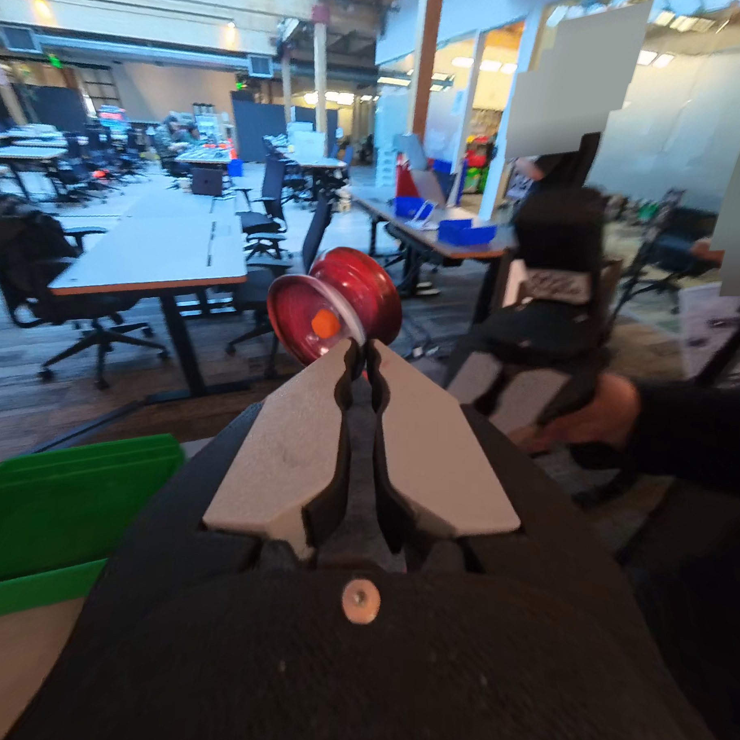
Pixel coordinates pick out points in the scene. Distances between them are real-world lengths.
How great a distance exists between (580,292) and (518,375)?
0.070 meters

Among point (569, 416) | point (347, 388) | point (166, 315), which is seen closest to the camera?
point (347, 388)

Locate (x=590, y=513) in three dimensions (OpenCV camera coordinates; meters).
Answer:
(0.962, 0.626, 1.447)

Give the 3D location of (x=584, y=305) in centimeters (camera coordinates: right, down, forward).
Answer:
(14.2, -4.3, 22.2)

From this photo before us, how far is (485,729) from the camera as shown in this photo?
3.9 centimetres

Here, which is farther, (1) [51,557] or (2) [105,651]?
(1) [51,557]

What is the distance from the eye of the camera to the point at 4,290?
5.091 feet

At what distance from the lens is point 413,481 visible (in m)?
0.073

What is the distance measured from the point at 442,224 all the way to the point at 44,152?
5.885 meters

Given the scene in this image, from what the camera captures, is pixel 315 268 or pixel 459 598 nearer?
pixel 459 598

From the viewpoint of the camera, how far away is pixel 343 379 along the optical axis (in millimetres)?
108

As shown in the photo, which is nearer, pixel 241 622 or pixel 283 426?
pixel 241 622

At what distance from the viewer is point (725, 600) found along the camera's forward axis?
31.5 cm

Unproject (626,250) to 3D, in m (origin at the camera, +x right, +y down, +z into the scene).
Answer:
(3.050, -1.425, 3.971)

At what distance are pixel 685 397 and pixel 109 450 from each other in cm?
76.2

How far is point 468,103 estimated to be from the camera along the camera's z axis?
4.728 m

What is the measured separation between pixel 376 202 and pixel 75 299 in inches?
91.02

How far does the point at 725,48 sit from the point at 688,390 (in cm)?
398.7

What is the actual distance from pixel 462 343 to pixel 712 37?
4219mm

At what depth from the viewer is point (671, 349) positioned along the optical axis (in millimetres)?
2669

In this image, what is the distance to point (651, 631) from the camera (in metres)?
0.396

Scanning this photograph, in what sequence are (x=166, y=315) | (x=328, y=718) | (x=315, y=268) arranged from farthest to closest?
(x=166, y=315) > (x=315, y=268) > (x=328, y=718)

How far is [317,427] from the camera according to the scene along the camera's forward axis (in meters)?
0.086
